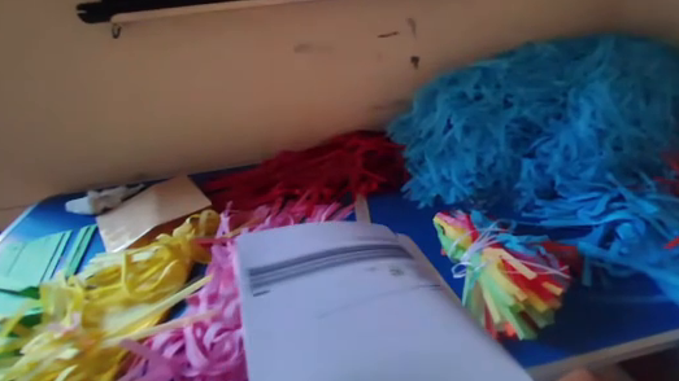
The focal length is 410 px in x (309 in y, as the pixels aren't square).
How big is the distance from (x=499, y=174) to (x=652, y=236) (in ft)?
0.778

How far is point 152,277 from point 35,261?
230 millimetres

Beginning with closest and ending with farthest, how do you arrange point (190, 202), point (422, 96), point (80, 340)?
point (80, 340)
point (422, 96)
point (190, 202)

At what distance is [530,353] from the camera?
1.404ft

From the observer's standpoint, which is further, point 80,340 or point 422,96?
point 422,96

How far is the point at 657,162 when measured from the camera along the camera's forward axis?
1.674 feet

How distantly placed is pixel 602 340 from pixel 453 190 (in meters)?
0.320

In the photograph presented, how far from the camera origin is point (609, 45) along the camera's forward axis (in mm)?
559

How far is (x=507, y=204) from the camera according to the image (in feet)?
2.031

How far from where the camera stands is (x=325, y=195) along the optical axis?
0.731m

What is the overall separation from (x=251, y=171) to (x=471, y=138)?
1.391 feet

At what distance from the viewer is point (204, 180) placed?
2.785ft

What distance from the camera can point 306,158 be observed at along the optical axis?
2.651 ft

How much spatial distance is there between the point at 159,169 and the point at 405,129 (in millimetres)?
506

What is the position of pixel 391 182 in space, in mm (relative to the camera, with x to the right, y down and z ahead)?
(94, -19, 726)

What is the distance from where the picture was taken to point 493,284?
0.461 m

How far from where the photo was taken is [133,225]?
0.779 metres

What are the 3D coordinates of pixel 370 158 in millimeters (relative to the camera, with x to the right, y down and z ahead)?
(60, -78, 760)

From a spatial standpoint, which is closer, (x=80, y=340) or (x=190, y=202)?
(x=80, y=340)

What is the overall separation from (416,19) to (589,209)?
19.89 inches

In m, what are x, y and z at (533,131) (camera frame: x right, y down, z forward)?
(0.304, -0.120, 0.589)

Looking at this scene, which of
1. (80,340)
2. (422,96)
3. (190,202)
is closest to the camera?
(80,340)
